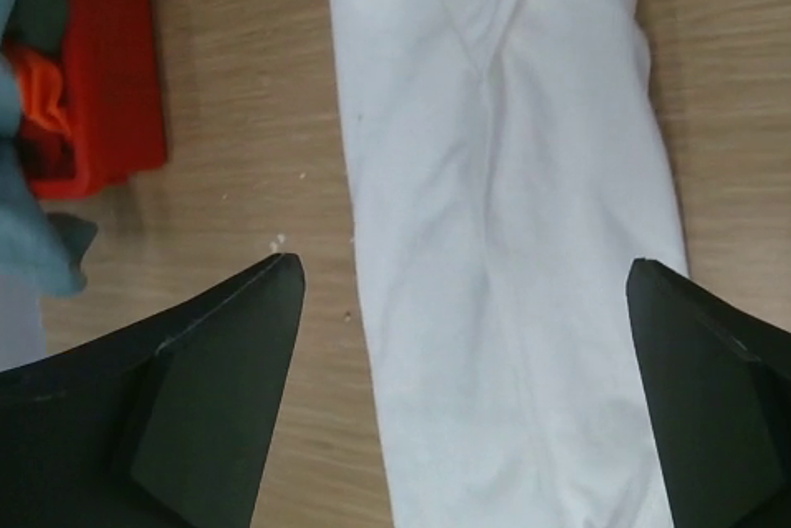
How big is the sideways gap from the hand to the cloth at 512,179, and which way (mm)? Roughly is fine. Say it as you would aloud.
right by twenty-three millimetres
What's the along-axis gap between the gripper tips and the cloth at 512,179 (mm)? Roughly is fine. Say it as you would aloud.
one hundred forty-two millimetres
